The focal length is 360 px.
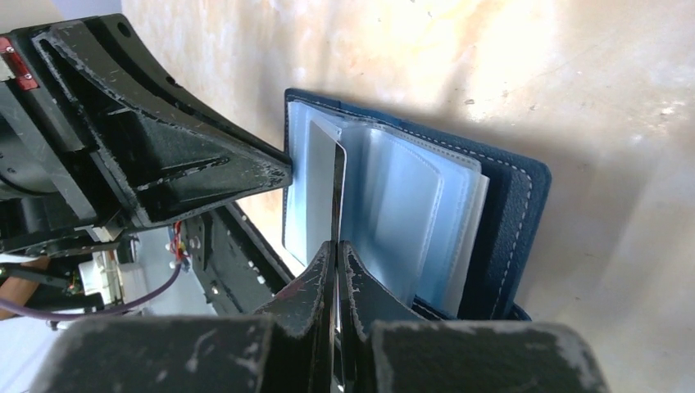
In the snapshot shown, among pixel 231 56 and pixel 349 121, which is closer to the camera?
pixel 349 121

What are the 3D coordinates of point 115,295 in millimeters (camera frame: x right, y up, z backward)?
(-824, -345, -1246)

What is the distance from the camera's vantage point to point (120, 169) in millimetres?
170

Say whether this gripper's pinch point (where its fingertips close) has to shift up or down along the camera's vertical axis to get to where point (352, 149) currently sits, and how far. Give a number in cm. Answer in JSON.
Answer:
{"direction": "up", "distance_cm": 4.1}

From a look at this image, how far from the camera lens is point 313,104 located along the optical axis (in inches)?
7.13

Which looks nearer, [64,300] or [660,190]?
[660,190]

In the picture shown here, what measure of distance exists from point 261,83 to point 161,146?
0.080 m

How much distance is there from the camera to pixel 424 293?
0.132m

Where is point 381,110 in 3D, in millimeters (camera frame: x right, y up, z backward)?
(15, 39, -154)

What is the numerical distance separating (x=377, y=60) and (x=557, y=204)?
91 mm

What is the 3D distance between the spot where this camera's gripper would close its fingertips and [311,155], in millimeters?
50

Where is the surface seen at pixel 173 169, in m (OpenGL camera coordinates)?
(-0.092, 0.015, -0.186)

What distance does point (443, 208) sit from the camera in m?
0.119

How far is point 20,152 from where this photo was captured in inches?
6.51

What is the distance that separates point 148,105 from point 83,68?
27 mm

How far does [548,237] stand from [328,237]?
0.090 m

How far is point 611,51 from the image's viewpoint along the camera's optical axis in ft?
0.294

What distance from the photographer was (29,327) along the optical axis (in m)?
3.078

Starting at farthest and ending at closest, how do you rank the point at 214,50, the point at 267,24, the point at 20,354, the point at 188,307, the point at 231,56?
the point at 20,354 > the point at 188,307 > the point at 214,50 > the point at 231,56 > the point at 267,24

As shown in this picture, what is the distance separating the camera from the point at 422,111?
0.138 m

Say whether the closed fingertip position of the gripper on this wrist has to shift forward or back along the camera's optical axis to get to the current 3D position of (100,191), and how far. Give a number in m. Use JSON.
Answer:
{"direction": "forward", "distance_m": 0.027}

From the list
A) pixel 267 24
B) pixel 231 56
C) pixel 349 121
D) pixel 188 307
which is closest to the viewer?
pixel 349 121

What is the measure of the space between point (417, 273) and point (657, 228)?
7.1 cm

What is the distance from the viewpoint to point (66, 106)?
5.97 inches

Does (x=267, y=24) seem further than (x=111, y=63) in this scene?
Yes

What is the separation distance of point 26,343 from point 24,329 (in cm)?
12.9

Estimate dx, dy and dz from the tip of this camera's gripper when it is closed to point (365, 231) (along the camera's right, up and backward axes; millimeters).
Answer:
(11, 6, -5)
